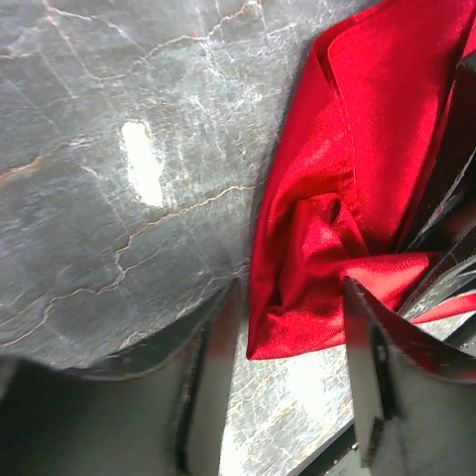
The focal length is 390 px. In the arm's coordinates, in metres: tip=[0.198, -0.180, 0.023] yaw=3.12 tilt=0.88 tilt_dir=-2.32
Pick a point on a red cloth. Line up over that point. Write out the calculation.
Red cloth: pixel (363, 133)
Going straight down, the gripper lands at: (290, 288)
Offset right in the image ≈ 0.051 m
Offset up in the image ≈ 0.057 m
Image right, in the arm's axes = (cos(yaw), sin(yaw)) = (cos(3.12), sin(3.12)) = (-1.000, 0.022)
Image up, in the arm's axes = (-sin(yaw), cos(yaw)) = (-0.022, -1.000)
Move = offset right × image right + offset up × image up = 0.051 × (-1.000, 0.022) + 0.057 × (-0.022, -1.000) = (-0.052, -0.056) m
Goal = tip + move = (0.198, -0.180) + (-0.052, -0.056) = (0.146, -0.236) m
Length of the move = √((-0.052)² + (-0.056)²) = 0.076 m
Lined up before the move (within 0.02 m)? 0.076 ≥ 0.02, so no
